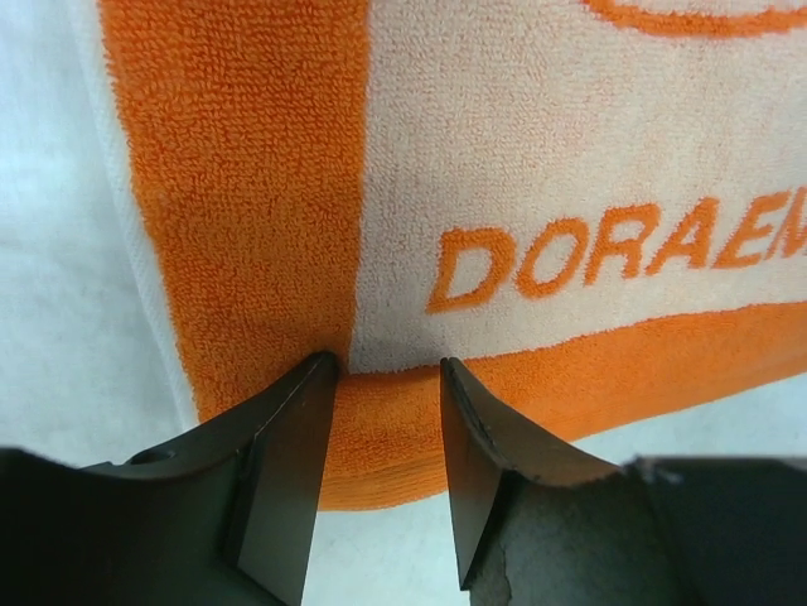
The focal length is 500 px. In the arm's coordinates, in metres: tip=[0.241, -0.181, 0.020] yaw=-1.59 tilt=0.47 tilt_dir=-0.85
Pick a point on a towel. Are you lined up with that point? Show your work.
Towel: at (547, 192)
Where the gripper would land: (379, 356)
Gap right in the picture ≈ 0.051 m
Gap up in the picture ≈ 0.046 m
Picture right, in the arm's axes = (cos(yaw), sin(yaw)) = (cos(-1.59), sin(-1.59)) = (-0.019, -1.000)
Picture up, in the arm's axes = (-sin(yaw), cos(yaw)) = (1.000, -0.019)
Move = gap right × picture right + gap up × picture up = 0.051 × (-0.019, -1.000) + 0.046 × (1.000, -0.019) = (0.045, -0.052) m
Goal = tip + move = (0.241, -0.181) + (0.045, -0.052) = (0.286, -0.233) m
Length of the move = √(0.045² + (-0.052)²) = 0.069 m
Lined up (within 0.02 m)? 0.069 ≥ 0.02, so no
